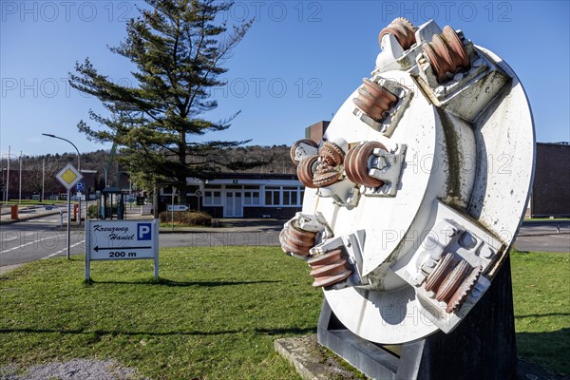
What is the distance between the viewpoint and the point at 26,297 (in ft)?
23.0

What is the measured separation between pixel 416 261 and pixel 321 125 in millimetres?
33786

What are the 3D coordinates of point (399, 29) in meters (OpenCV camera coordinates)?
(0.97, -1.36, 3.48)

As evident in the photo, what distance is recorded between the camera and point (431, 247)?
250 centimetres

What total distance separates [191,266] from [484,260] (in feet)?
29.1

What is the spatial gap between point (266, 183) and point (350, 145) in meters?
30.5

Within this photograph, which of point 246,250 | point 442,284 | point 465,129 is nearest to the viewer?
point 442,284

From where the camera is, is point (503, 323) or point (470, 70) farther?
point (503, 323)

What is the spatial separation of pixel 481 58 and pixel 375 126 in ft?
2.96

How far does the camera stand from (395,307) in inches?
121

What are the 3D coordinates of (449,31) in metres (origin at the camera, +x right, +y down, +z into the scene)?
(1.03, -0.99, 2.56)

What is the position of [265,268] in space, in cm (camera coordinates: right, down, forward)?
(-48, 195, 1020)

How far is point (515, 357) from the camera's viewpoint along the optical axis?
130 inches

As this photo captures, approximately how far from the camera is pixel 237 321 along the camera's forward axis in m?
5.72

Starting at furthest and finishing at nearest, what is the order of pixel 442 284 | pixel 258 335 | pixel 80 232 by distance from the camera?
pixel 80 232, pixel 258 335, pixel 442 284

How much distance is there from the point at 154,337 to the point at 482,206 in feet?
13.5

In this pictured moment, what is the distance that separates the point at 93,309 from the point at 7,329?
3.86 feet

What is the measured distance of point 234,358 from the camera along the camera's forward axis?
4.40 meters

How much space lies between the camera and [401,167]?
2.92m

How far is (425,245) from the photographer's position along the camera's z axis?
2541mm

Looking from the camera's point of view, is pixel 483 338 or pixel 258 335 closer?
pixel 483 338

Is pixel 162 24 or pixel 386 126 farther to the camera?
pixel 162 24

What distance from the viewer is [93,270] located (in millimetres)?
9781
